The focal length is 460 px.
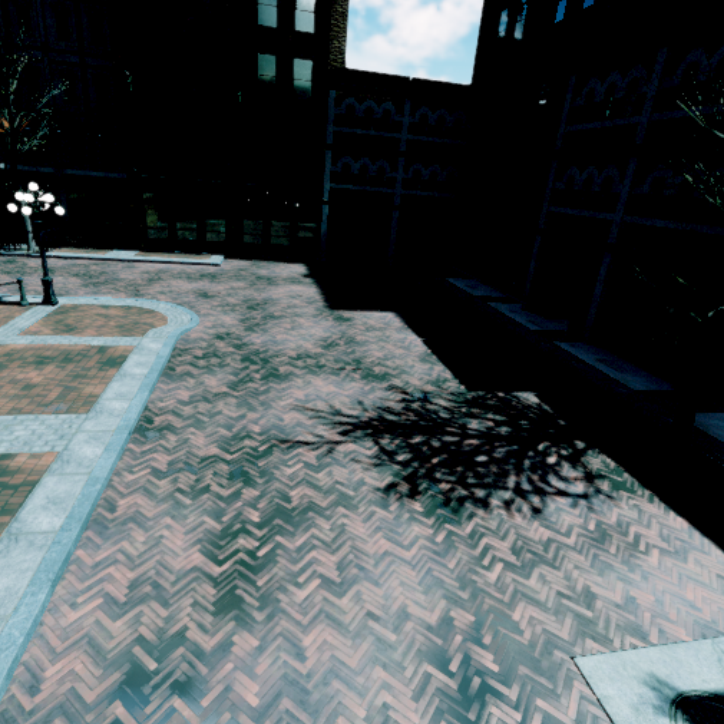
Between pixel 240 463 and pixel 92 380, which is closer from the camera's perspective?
pixel 240 463

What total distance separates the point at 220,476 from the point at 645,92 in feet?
51.1

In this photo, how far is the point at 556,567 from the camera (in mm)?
6454

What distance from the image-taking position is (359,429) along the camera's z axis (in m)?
9.37

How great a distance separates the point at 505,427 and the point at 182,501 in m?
6.58

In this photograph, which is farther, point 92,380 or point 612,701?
point 92,380

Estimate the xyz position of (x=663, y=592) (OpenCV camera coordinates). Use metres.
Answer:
(3.95, 3.03, 6.22)

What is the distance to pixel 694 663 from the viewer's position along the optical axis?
5.32 meters

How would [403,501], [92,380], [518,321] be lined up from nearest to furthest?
[403,501], [92,380], [518,321]

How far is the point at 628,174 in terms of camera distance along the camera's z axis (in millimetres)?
13788

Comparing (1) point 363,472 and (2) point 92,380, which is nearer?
(1) point 363,472

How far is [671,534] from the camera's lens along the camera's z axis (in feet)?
24.0

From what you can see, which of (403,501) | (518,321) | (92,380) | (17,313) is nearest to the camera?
(403,501)

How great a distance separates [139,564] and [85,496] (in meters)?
1.54

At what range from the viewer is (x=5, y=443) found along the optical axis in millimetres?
7579

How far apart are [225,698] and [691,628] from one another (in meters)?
5.44

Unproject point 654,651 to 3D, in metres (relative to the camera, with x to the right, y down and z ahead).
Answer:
(3.32, 3.29, 5.40)

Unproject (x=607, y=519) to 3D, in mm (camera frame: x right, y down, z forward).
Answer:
(3899, 2507, 7486)

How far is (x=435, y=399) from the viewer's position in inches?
433

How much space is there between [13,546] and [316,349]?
8.66 meters

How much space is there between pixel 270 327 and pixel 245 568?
32.1ft

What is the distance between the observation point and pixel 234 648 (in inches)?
194

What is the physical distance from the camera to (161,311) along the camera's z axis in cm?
1519
